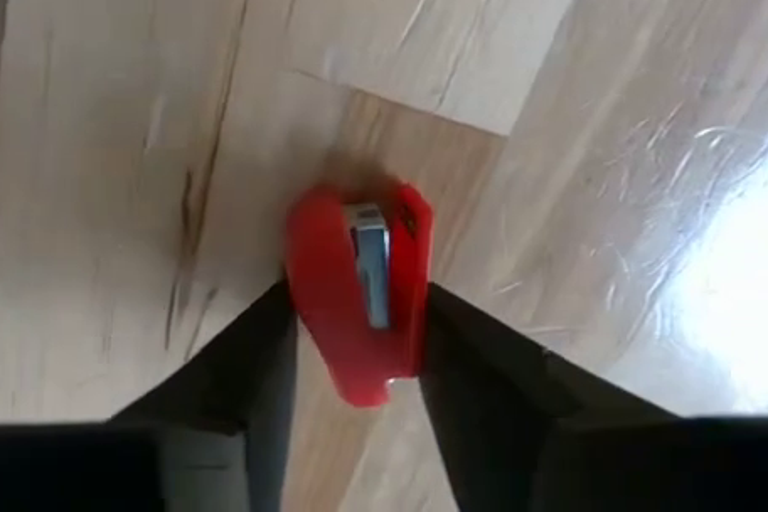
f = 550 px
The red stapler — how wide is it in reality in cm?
2.3 centimetres.
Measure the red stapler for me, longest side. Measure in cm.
4.0 centimetres.
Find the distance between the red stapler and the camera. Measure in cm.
9.2 centimetres.
